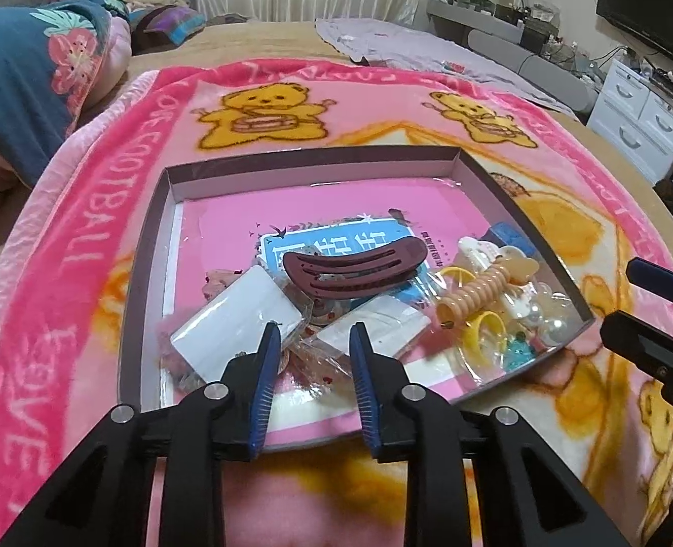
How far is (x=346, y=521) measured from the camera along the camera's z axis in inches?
4.84

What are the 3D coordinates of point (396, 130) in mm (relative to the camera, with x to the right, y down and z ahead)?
(83, -190, 384)

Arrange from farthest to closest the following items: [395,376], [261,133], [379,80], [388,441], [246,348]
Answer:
[379,80], [261,133], [246,348], [395,376], [388,441]

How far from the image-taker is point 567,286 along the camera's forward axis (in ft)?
0.654

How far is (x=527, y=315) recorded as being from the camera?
0.600ft

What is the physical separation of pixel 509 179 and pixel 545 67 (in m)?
1.740

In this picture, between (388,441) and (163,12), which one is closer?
(388,441)

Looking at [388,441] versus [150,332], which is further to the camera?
[150,332]

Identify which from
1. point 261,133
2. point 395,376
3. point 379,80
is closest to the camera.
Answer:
point 395,376

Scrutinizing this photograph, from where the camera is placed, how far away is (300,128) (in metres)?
0.358

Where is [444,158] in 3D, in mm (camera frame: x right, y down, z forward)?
(118, -122, 307)

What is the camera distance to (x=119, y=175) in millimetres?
277

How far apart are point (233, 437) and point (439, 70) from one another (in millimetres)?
836

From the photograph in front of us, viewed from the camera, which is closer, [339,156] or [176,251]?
[176,251]

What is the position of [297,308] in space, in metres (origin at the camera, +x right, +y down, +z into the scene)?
(-0.021, 0.019, 0.167)

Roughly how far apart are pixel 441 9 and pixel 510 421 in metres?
3.007

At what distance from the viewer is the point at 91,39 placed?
9.69 inches

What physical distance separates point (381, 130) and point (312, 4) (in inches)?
93.81

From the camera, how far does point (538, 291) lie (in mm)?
200

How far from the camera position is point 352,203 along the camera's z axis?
0.275m

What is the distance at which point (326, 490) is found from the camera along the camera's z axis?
0.134 meters

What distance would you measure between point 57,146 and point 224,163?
249mm

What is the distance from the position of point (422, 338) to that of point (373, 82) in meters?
0.502
